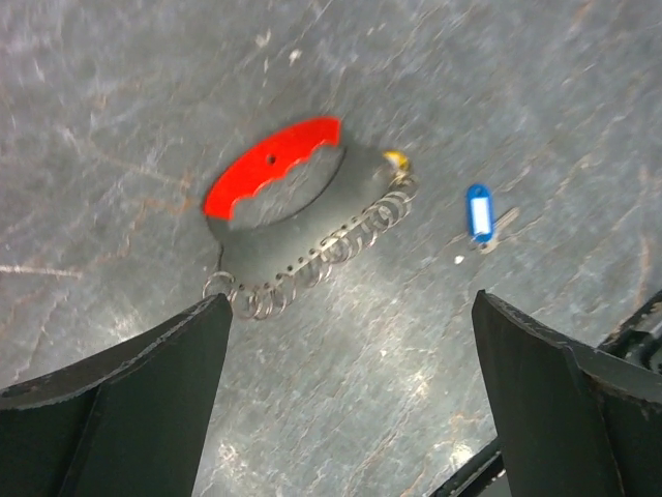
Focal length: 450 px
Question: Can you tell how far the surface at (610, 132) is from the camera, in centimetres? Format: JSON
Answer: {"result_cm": 40.6}

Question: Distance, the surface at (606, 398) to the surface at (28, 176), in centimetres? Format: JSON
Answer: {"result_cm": 32.6}

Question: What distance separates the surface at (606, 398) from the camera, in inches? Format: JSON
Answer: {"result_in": 2.8}

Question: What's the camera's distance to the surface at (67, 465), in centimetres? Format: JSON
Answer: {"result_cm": 6.8}

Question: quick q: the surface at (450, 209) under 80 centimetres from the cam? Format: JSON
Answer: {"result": true}

